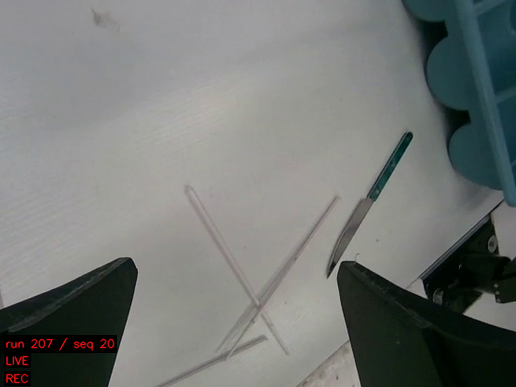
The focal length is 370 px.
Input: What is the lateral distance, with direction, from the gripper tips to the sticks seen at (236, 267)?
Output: The side-to-side move that centers the gripper on the sticks seen at (236, 267) is 1.0 cm left.
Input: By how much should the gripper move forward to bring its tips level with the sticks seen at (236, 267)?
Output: The along-axis distance from the fingertips to the sticks seen at (236, 267) works out to 12.9 cm.
